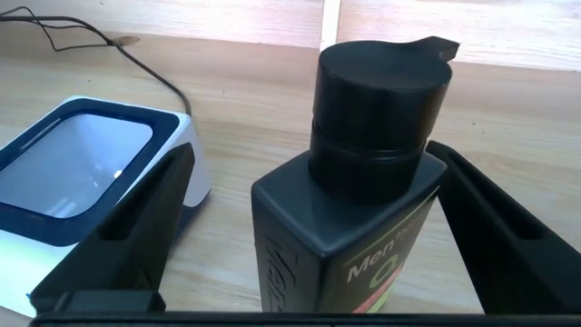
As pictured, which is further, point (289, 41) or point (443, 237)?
point (289, 41)

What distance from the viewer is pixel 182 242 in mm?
189

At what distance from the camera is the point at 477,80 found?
35.1cm

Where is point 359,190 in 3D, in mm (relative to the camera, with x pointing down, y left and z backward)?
(7, -17, -75)

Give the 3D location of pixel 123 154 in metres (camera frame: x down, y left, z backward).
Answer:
(-0.006, 0.103, -0.184)

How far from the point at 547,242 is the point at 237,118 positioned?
0.260m

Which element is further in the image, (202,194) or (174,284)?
(202,194)

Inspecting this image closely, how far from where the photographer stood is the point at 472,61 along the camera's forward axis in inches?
15.13

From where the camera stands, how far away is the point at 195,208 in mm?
198

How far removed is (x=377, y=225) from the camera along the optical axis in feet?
0.246

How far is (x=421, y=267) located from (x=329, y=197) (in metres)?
0.129

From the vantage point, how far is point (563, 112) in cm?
29.9

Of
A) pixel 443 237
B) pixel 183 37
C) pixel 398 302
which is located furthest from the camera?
pixel 183 37

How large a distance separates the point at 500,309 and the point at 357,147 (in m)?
0.057

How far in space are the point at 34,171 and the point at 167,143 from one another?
7.3 centimetres

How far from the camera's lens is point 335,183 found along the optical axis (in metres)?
0.077

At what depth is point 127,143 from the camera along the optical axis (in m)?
0.179

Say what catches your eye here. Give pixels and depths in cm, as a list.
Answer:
- scanner (73, 173): 17.9 cm
